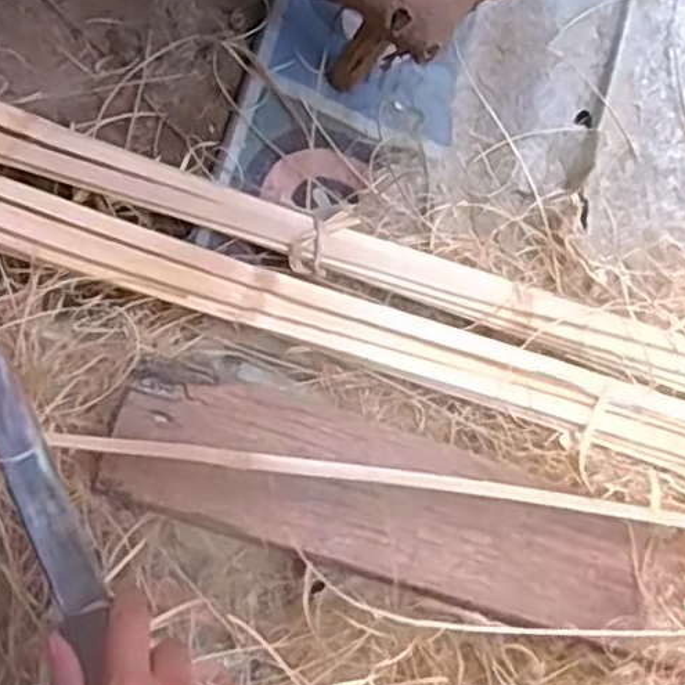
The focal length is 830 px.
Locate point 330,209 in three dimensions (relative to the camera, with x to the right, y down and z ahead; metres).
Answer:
(-0.013, -0.132, 0.807)

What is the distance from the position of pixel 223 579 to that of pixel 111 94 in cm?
45.4

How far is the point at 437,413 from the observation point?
0.749m

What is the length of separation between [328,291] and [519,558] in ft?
0.917

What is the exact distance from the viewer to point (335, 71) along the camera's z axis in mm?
817

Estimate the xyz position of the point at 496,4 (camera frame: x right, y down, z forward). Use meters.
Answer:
(0.165, -0.366, 0.885)

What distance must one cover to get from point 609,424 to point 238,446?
1.192 feet

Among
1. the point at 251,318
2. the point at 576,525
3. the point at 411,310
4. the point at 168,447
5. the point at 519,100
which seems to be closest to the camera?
the point at 168,447

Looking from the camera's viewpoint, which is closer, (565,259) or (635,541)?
(635,541)

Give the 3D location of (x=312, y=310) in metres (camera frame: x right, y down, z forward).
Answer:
(-0.029, -0.030, 0.746)

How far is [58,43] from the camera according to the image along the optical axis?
30.38 inches

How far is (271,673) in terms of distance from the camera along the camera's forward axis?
65.7cm

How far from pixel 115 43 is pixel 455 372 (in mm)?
458

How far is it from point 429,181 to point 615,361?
0.816 feet

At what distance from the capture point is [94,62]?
0.778m

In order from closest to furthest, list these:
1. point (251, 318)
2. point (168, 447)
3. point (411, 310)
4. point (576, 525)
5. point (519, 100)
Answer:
point (168, 447), point (576, 525), point (251, 318), point (411, 310), point (519, 100)

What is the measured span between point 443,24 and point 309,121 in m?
0.180

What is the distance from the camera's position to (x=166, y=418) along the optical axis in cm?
58.4

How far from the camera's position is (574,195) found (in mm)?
848

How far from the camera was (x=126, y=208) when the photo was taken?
738 millimetres

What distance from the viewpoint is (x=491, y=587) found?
620 millimetres

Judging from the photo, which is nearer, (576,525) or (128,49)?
(576,525)

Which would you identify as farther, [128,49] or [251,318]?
[128,49]
